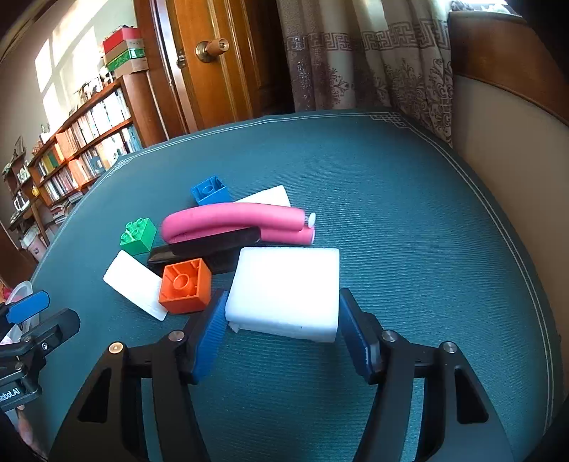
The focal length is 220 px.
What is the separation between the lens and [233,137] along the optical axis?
0.37m

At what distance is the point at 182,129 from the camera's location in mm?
1127

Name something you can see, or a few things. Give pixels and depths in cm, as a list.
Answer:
- teal mat [391,199]: 18.4 cm
- white foam block [285,291]: 11.1 cm

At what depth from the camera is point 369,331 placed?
0.253ft

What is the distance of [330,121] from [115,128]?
4.162 feet

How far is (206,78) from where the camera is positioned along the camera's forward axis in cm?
45.7

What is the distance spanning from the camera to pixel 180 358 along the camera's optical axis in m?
0.07

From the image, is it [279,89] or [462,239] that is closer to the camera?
[462,239]

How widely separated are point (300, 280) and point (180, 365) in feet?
0.24

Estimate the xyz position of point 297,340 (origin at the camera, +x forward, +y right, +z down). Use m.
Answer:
(0.116, 0.009, 0.060)

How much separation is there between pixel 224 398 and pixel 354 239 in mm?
141

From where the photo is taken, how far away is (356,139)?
0.29 metres

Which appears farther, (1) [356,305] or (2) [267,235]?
(2) [267,235]

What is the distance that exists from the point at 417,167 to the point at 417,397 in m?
0.24

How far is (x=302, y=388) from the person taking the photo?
0.10m

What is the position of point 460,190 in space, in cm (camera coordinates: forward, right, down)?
(17.8, 20.1, -5.2)

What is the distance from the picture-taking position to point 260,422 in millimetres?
84
